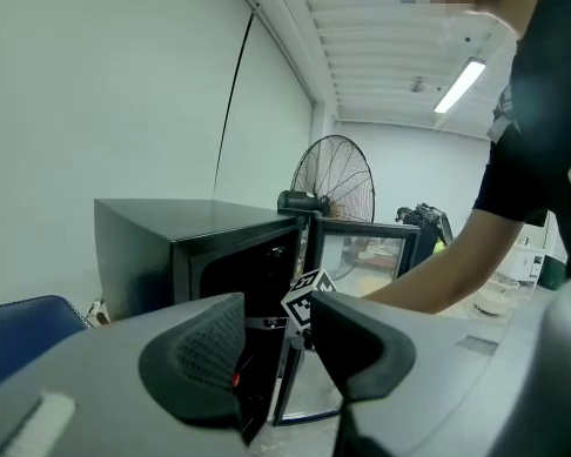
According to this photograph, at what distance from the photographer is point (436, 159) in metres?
2.715

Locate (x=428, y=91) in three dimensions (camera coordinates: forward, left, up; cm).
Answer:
(177.0, -218.9, 198.3)

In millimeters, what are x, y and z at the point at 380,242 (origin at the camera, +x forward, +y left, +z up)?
(490, -277, -46)

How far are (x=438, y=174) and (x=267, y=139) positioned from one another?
11.271 feet

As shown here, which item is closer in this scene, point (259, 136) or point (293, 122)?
point (259, 136)

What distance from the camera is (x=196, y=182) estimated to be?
903 millimetres

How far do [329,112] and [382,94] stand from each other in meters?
0.962

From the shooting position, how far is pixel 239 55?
0.852 metres

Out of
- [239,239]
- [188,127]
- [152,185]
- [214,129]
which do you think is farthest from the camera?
[214,129]

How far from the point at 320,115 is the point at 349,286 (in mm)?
2743

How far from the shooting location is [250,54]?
36.96 inches

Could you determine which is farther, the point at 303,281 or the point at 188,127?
the point at 188,127

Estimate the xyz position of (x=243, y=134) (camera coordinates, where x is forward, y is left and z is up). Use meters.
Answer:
(1.160, 0.305, 0.684)

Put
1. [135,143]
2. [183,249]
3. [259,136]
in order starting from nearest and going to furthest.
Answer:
[183,249] < [135,143] < [259,136]

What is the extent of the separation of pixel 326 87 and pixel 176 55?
2.343 metres

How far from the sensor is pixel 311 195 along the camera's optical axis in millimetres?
853

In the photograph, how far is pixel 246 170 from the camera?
4.272 feet

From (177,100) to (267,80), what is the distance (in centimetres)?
97.5

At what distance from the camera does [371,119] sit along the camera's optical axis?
2.875m

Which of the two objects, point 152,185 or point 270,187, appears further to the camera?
point 270,187

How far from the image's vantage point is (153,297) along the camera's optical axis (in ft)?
0.539

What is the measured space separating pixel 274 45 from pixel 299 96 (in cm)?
81.2

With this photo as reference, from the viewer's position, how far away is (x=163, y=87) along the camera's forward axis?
21.37 inches
